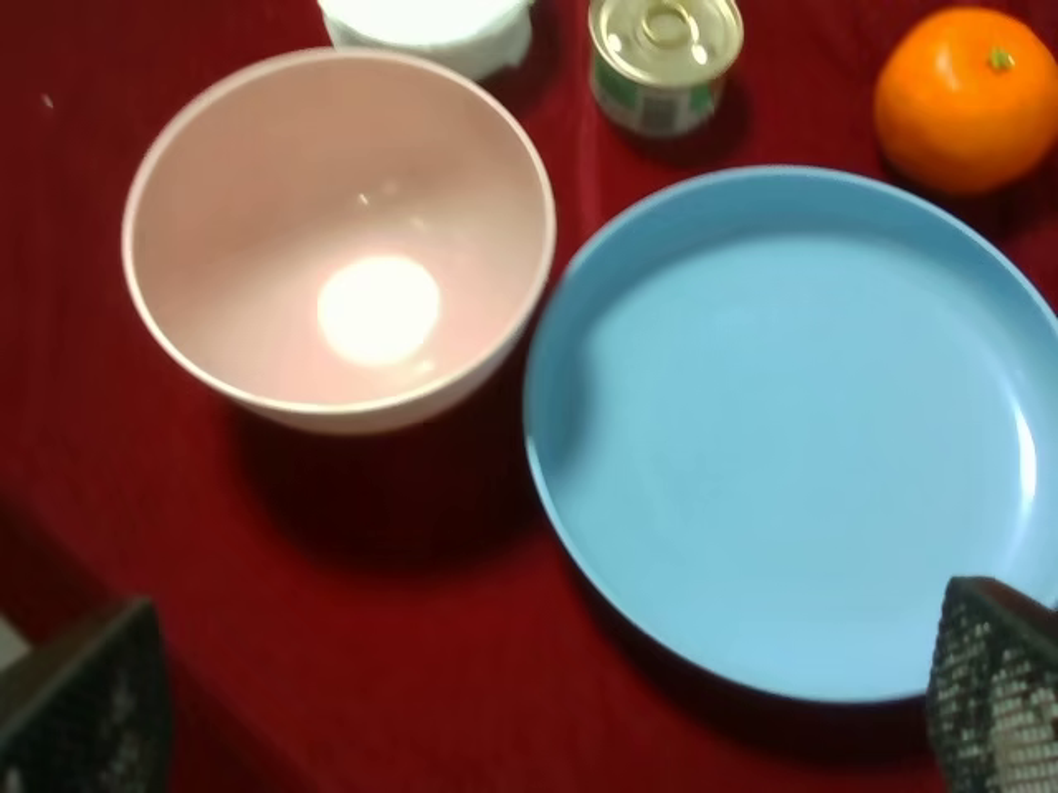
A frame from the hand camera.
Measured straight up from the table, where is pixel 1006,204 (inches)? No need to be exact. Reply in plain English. Its height is 0 in.
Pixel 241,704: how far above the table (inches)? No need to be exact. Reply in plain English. It's 0 in up.
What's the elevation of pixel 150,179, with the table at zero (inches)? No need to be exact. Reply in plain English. Its height is 3 in.
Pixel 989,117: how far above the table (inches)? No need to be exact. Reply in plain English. Its height is 2 in.
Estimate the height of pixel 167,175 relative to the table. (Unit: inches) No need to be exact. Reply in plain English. It's 3 in up.
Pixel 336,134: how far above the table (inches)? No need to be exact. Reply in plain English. It's 2 in up.
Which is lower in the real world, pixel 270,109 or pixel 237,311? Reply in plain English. Pixel 237,311 is lower.
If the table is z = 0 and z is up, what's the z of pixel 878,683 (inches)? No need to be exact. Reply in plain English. It's 1 in up.
